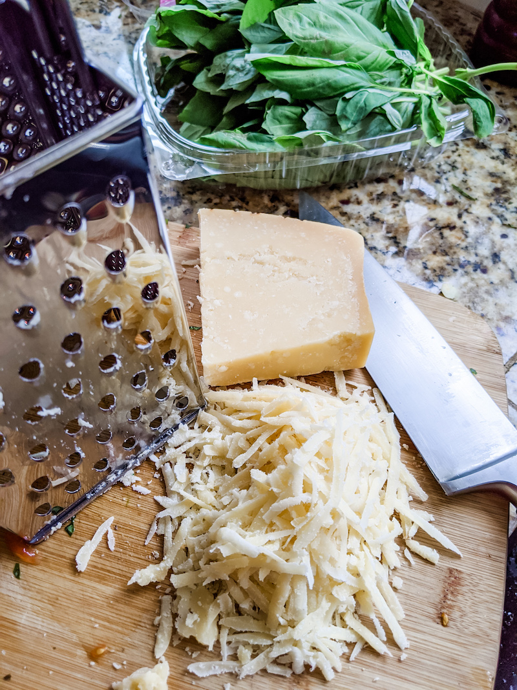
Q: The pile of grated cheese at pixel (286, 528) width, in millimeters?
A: roughly 116 mm
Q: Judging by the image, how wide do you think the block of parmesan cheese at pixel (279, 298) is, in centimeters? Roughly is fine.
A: Around 8 cm across.
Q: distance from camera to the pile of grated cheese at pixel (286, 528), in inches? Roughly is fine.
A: It's about 11 in away.
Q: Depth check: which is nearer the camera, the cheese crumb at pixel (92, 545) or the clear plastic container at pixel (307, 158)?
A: The cheese crumb is in front.
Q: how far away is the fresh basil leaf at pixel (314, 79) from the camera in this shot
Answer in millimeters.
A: About 348 mm from the camera.
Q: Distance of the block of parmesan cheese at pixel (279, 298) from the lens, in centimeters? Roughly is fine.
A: Roughly 32 cm from the viewpoint.
